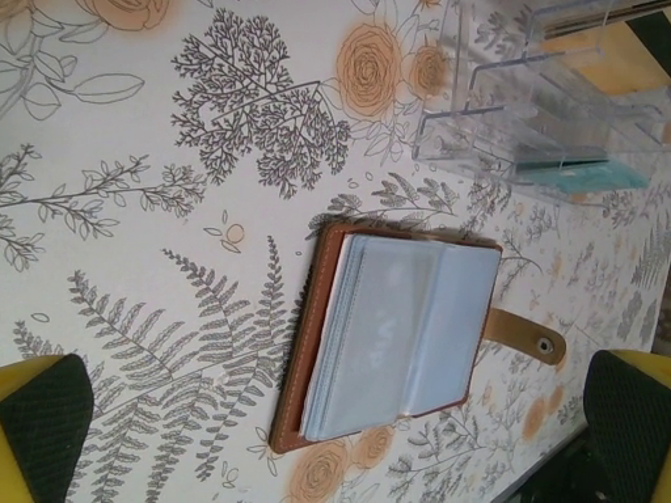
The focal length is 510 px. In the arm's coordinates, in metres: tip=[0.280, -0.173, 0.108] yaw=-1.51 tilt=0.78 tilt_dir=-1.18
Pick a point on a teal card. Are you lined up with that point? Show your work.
Teal card: at (578, 176)
Going straight down, the gripper lands at: (128, 251)
Offset right in the picture: about 0.268 m
Offset up in the picture: about -0.011 m (measured parallel to the ground, though from here the point appears above the landing spot)
Picture right, in the arm's axes = (cos(yaw), sin(yaw)) = (cos(-1.51), sin(-1.51)) = (0.061, -0.998)
Picture up, in the arm's axes = (-sin(yaw), cos(yaw)) = (0.998, 0.061)
Move = offset right * picture right + offset up * picture up = 0.268 * (0.061, -0.998) + (-0.011) * (0.998, 0.061) = (0.005, -0.268) m
New position = tip + move = (0.280, -0.173) + (0.005, -0.268) = (0.285, -0.441) m
Distance to move = sqrt(0.005^2 + (-0.268)^2) = 0.268 m
Lined up (within 0.02 m)? 0.268 >= 0.02, so no
